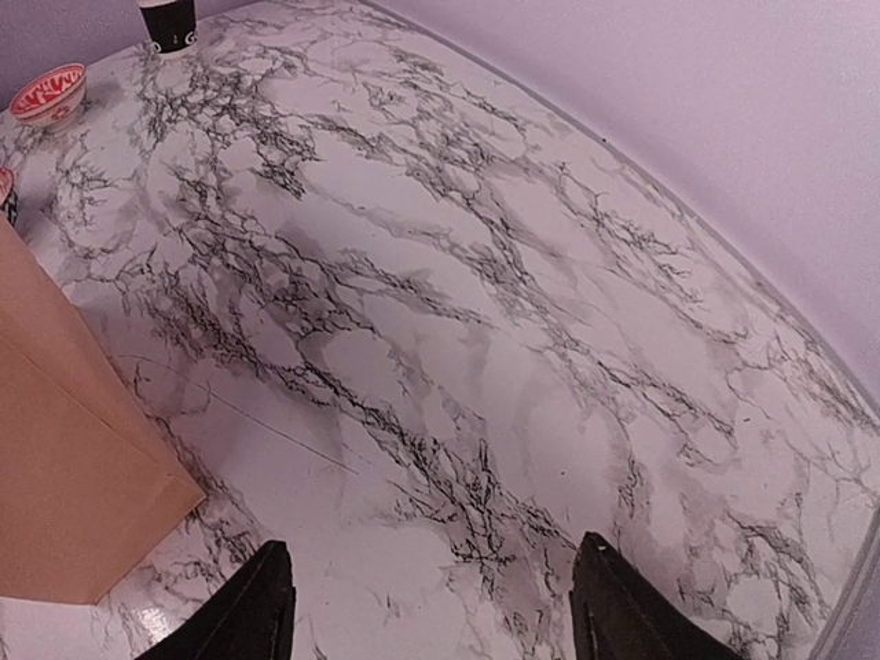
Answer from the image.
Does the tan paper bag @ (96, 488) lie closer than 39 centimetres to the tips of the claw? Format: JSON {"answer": true}
